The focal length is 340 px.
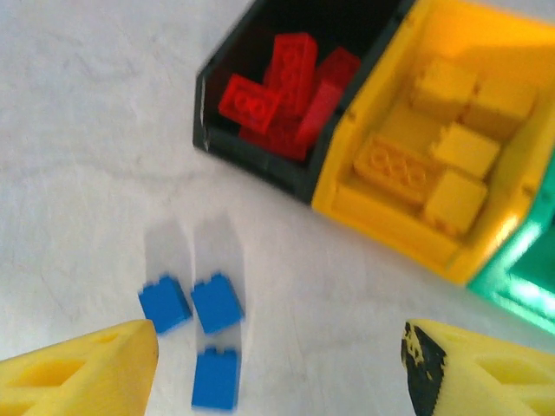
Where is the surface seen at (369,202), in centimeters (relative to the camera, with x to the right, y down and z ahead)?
(6.8, -0.5, 24.1)

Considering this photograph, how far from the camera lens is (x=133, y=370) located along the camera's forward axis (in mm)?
80

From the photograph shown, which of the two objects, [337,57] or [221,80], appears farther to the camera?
[337,57]

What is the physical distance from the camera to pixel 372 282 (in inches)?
10.62

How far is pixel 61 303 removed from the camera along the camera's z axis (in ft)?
1.015

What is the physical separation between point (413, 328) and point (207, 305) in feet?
0.687

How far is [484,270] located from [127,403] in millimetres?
219

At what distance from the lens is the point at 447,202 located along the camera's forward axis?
0.802 feet

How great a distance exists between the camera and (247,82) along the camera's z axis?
11.30 inches

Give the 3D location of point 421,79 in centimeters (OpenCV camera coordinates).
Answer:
(12.4, -10.9, 28.4)

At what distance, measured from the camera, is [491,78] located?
0.271 m

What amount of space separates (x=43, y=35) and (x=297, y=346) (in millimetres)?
481

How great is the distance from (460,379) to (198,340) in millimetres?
246

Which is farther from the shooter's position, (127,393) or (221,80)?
(221,80)

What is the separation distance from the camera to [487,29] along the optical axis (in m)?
0.245

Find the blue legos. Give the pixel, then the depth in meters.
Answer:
(217, 303), 0.270 meters

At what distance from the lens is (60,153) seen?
36.5 centimetres

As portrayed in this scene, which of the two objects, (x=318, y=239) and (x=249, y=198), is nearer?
(x=318, y=239)
